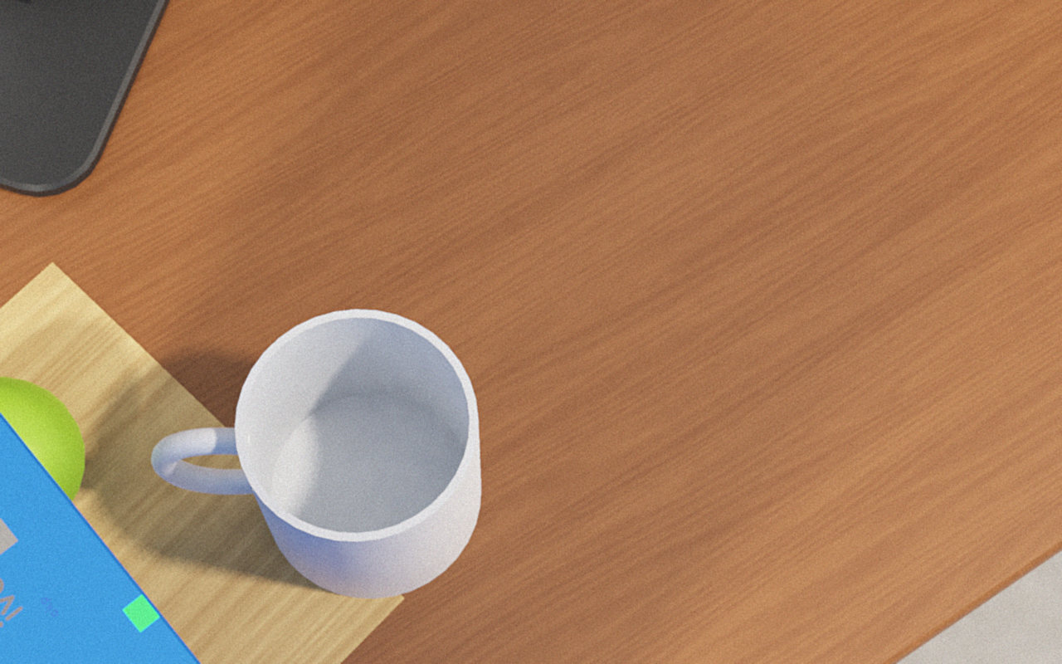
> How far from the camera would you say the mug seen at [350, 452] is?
801 mm
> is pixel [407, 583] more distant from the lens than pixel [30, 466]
yes
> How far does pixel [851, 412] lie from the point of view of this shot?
815 mm
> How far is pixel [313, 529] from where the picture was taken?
698 mm
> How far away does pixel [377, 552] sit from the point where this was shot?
715 mm
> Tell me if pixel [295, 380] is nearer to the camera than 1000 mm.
yes
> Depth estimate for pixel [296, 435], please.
804 mm
